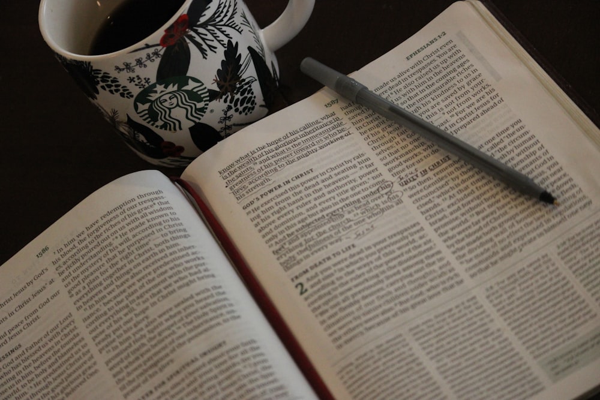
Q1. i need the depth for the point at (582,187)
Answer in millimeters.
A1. 367 millimetres

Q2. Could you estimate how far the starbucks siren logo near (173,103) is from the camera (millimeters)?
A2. 371 millimetres

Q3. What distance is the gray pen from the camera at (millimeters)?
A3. 385 millimetres

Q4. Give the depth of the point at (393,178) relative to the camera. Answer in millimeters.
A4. 384 millimetres

